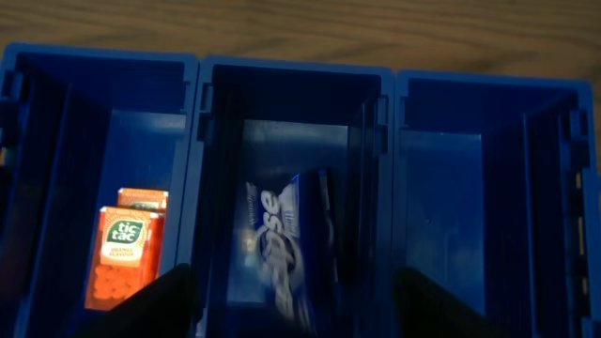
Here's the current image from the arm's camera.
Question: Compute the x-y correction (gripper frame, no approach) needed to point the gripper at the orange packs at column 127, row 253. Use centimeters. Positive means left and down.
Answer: (11.0, 6.3)

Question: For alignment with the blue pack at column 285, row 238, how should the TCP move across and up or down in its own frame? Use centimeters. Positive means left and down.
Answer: (0.9, 5.0)

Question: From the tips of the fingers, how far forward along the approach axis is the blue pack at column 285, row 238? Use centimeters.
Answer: 7.2

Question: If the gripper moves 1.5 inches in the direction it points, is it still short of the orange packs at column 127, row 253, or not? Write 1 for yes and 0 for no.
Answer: 1

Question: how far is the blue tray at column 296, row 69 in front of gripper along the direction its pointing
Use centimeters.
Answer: 9.8

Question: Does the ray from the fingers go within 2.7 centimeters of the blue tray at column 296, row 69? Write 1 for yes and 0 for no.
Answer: 0

